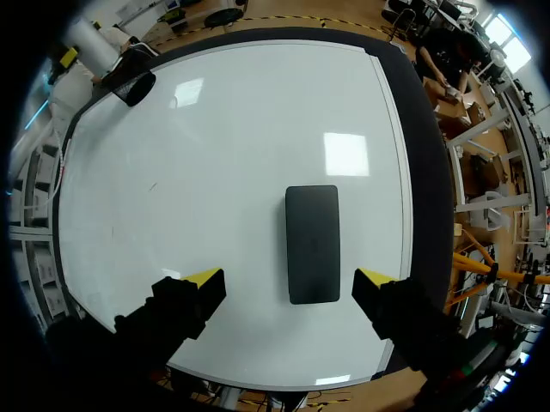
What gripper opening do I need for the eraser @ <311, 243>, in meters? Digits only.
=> 0.047
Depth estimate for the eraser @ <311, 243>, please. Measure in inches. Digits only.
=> 6.0
